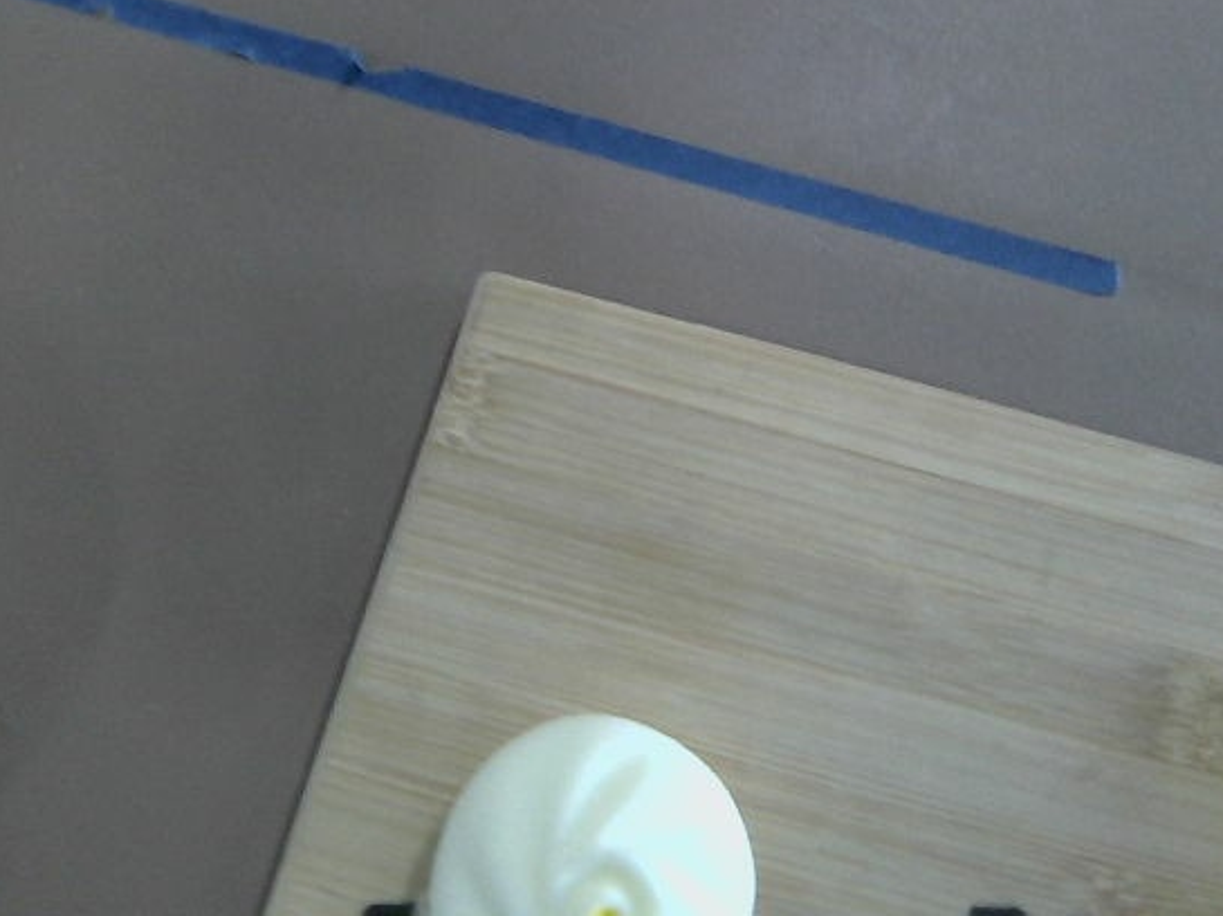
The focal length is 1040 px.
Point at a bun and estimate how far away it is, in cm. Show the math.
Pixel: (595, 827)
Opposite edges: (449, 814), (739, 814)
Span in the image = 739 - 449 = 290 px
True span: about 5.3 cm
Distance = focal length * true span / span in the image = 1040 * 5.3 / 290 = 19.0 cm
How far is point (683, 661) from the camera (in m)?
0.21
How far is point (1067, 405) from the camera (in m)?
0.25
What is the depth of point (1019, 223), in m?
0.26
